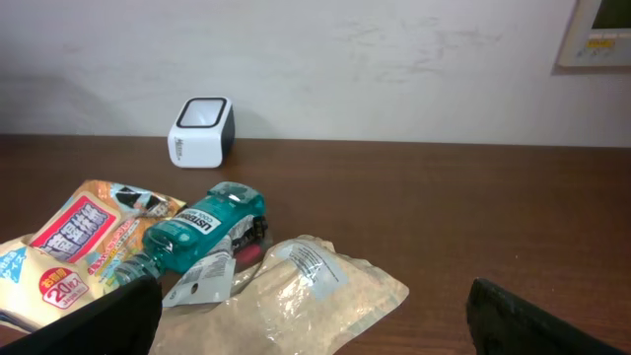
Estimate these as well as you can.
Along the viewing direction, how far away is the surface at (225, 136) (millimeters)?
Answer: 538 mm.
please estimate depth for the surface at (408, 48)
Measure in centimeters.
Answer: 52.9 cm.
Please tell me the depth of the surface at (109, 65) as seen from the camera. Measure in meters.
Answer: 0.607 m.
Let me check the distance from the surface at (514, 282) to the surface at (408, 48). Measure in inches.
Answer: 15.2 in.
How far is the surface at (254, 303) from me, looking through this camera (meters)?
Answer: 0.255 m.
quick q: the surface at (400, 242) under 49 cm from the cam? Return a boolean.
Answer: True
